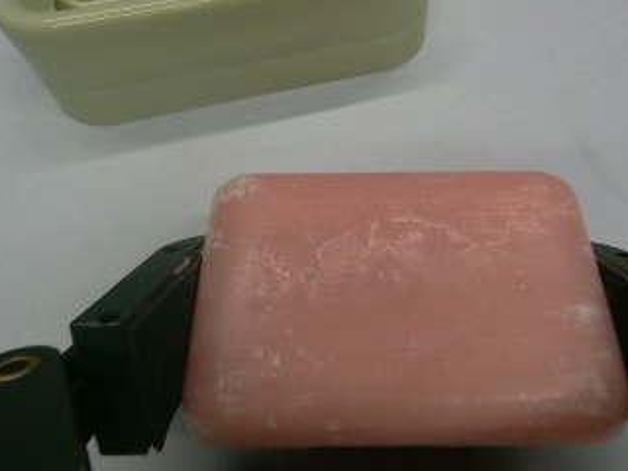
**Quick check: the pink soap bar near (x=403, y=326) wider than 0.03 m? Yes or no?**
Yes

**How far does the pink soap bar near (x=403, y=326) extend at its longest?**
0.069 m

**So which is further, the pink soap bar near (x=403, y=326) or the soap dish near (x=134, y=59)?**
The soap dish

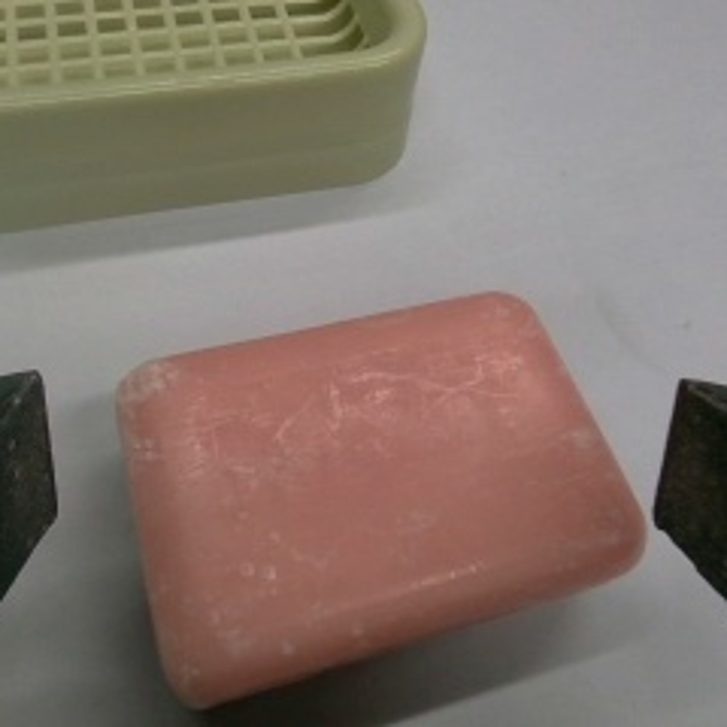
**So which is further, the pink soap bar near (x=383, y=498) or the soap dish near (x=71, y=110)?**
The soap dish

